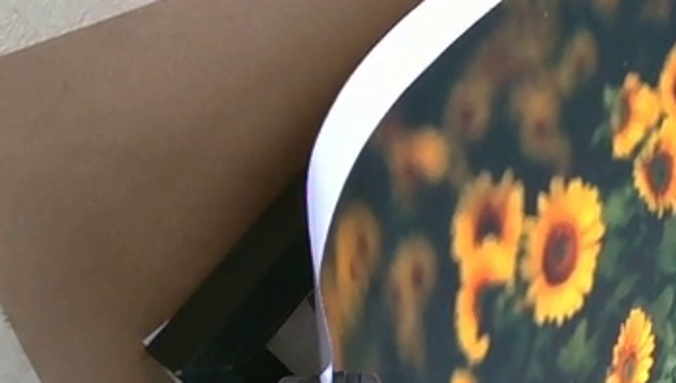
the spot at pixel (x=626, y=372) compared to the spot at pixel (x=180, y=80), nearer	the spot at pixel (x=180, y=80)
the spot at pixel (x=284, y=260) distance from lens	25 cm
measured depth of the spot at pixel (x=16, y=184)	23 cm
